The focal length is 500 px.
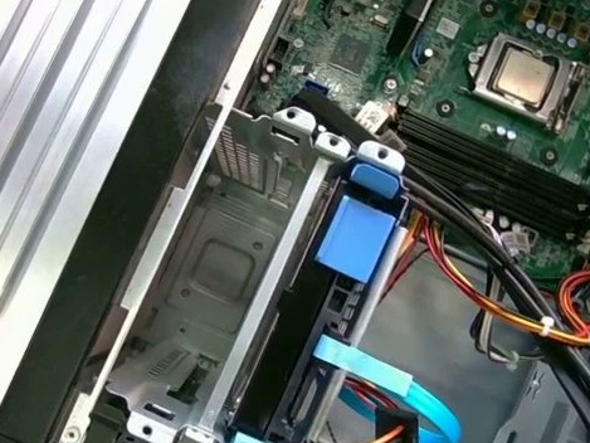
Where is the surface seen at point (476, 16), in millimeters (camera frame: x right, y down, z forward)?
(120, -135, 349)

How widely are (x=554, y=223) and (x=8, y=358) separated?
370 millimetres

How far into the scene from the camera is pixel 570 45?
347 millimetres

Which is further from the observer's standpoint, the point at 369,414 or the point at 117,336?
the point at 369,414

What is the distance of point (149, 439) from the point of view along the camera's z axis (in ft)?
0.541

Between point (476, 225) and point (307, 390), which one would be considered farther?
point (476, 225)

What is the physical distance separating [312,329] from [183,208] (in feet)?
0.208

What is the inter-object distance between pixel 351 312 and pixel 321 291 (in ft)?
0.046

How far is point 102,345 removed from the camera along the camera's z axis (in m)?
0.158

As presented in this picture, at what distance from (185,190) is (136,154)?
0.065 feet

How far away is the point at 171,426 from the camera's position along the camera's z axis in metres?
0.170

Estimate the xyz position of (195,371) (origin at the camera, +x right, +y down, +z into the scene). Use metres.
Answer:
(-0.055, 0.084, 0.269)

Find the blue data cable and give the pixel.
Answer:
[411,402]

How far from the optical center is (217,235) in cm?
33.1

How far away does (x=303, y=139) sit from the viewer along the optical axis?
0.188 metres

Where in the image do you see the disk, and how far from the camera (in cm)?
[296, 354], 17.9 cm

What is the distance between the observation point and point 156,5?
1.147ft

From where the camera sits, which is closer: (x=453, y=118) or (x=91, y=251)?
(x=91, y=251)

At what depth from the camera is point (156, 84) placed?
6.47 inches
